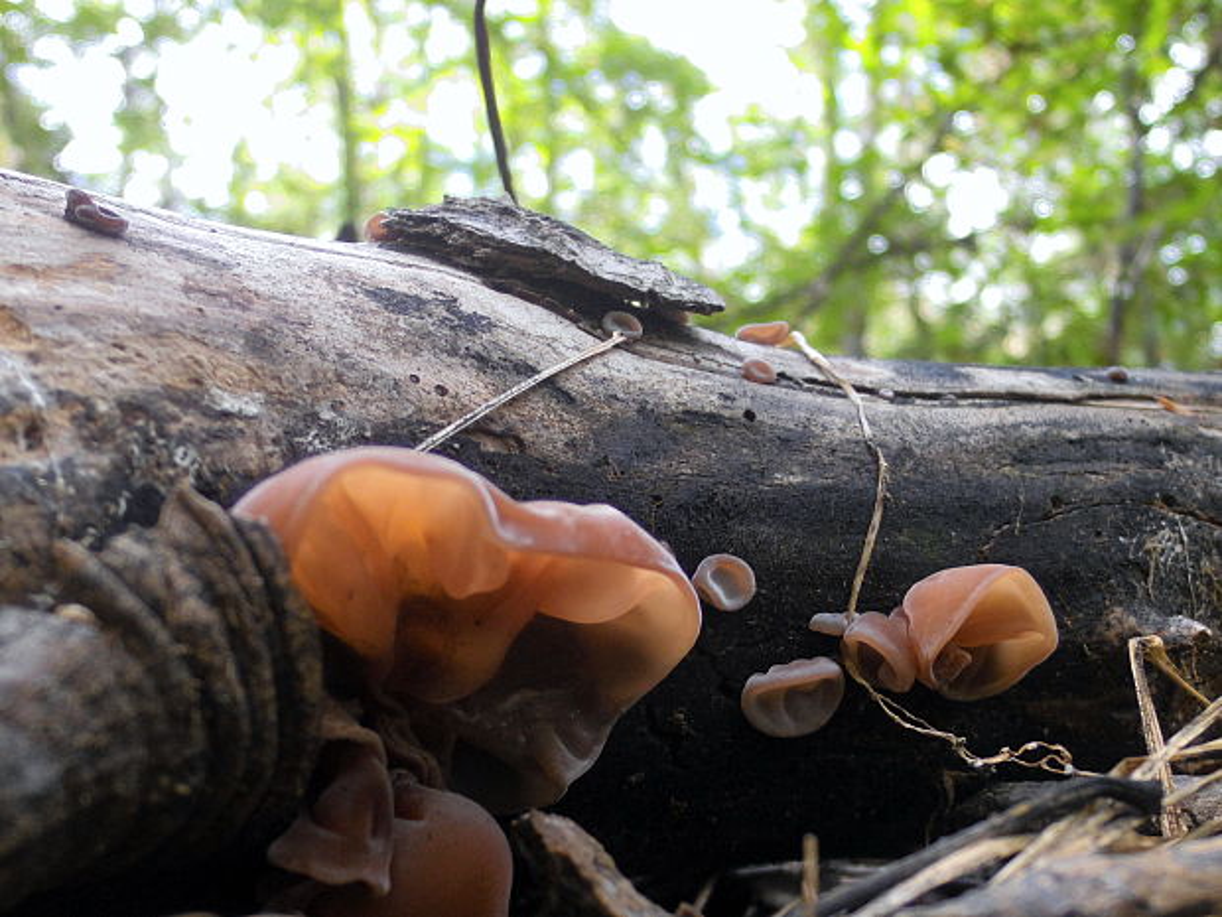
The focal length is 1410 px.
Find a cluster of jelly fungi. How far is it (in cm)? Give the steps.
Location: (915, 647)
Endpoints: (742, 703), (1045, 604)
Size in the image = √((1045 - 742)² + (703 - 604)²) = 319 px
Physical size ≈ 5.9 cm
Depth = focal length × physical size / size in the image = 1410 × 5.9 / 319 = 26.1 cm
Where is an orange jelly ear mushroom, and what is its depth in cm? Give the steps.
Location: (483, 610)
Endpoints: (263, 484), (633, 701)
Size in the image = √((633 - 263)² + (701 - 484)²) = 429 px
Physical size ≈ 6.6 cm
Depth = focal length × physical size / size in the image = 1410 × 6.6 / 429 = 21.7 cm
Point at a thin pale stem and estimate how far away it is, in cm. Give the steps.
Location: (878, 460)
Endpoints: (801, 332), (856, 616)
Size in the image = √((856 - 801)² + (616 - 332)²) = 289 px
Physical size ≈ 5.6 cm
Depth = focal length × physical size / size in the image = 1410 × 5.6 / 289 = 27.3 cm
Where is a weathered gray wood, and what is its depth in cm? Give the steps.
Location: (539, 257)
Endpoints: (377, 217), (724, 304)
Size in the image = √((724 - 377)² + (304 - 217)²) = 358 px
Physical size ≈ 7.5 cm
Depth = focal length × physical size / size in the image = 1410 × 7.5 / 358 = 29.5 cm
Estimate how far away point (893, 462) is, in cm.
28.5
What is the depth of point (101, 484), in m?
0.210
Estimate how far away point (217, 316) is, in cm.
24.2
